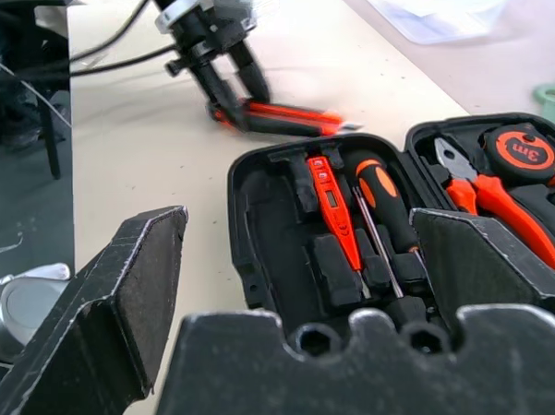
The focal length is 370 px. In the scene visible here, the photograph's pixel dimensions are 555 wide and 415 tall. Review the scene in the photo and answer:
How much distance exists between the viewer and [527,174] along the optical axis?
0.28m

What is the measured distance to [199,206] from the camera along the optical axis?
0.30 metres

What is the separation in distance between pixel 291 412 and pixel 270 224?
23.7 cm

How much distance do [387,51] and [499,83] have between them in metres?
0.13

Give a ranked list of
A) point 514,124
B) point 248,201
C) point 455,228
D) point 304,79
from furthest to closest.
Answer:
point 304,79, point 514,124, point 248,201, point 455,228

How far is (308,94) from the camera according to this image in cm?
39.6

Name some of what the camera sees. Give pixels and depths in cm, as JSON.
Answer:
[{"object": "slim all-orange screwdriver", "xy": [330, 205], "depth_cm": 27.0}]

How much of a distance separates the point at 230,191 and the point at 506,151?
0.735 feet

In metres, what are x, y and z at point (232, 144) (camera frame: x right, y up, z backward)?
(-0.042, 0.059, -0.343)

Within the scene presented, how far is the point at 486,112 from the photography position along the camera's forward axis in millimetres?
377

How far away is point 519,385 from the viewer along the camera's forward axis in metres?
0.04

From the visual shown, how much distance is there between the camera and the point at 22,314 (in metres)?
0.32

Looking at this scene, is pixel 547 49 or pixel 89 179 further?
pixel 547 49

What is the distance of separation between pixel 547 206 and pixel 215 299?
244 mm

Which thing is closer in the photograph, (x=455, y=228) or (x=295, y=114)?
(x=455, y=228)

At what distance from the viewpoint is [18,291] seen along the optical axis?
0.33 m

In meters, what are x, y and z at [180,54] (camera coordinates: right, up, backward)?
(-0.086, 0.137, -0.326)

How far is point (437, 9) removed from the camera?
43.6 cm
